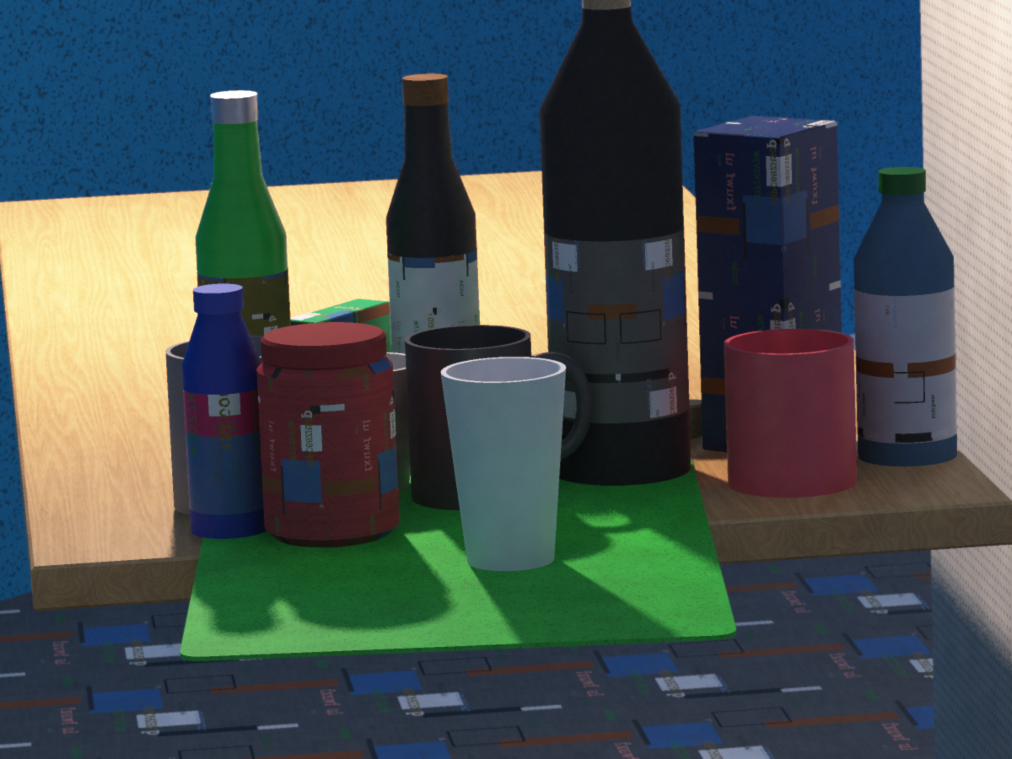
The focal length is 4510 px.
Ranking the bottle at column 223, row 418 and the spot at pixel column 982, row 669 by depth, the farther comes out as the spot at pixel column 982, row 669.
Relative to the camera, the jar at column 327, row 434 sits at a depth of 2.67 m.
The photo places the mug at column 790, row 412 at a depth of 2.77 m.
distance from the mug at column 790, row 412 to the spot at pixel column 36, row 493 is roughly 0.49 m
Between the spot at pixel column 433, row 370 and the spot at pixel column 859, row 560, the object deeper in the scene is the spot at pixel column 859, row 560.
